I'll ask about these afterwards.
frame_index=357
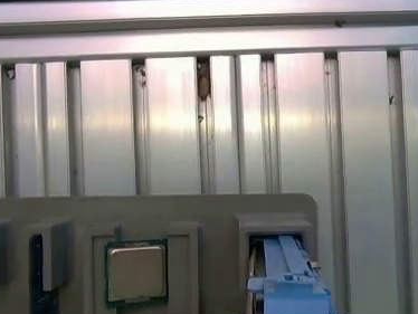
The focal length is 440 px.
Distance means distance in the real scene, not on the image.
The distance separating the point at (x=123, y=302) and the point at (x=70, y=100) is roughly 12.8 cm.
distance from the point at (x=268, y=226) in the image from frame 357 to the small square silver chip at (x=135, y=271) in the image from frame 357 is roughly 8.2 cm
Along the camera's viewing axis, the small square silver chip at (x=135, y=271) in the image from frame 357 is 25.7 cm out.
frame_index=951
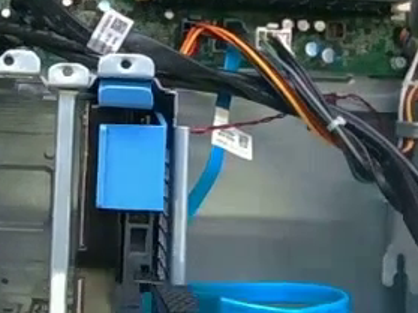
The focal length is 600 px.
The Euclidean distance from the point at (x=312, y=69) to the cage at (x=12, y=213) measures 18.7 cm.
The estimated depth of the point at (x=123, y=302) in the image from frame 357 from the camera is 25.9 cm.
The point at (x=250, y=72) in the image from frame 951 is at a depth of 29.4 cm.
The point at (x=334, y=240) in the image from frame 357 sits 26.9 cm from the camera.
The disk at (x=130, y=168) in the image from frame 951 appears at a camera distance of 17.7 cm.
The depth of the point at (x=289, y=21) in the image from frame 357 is 27.9 cm.
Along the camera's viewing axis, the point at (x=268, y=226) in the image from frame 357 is 23.1 cm out.
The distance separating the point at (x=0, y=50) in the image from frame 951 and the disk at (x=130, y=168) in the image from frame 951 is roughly 15.9 cm.
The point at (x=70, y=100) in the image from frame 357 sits 28.8 cm from the camera.
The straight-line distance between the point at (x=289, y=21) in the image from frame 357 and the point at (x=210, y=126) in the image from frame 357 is 8.4 cm.
